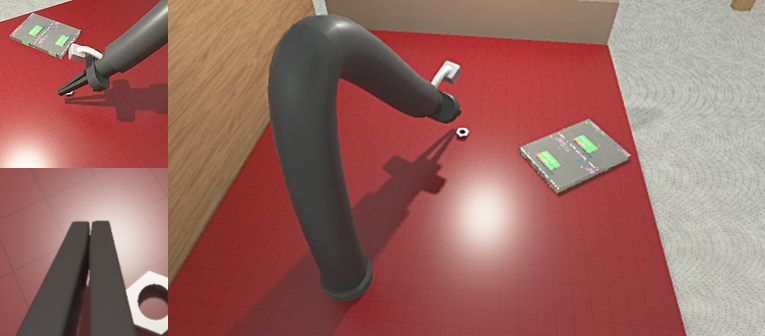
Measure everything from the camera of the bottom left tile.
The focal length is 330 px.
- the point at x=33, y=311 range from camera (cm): 9.0
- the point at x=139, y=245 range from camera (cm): 18.3
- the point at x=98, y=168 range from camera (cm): 19.8
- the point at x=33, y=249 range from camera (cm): 18.9
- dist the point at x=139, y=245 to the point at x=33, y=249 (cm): 5.8
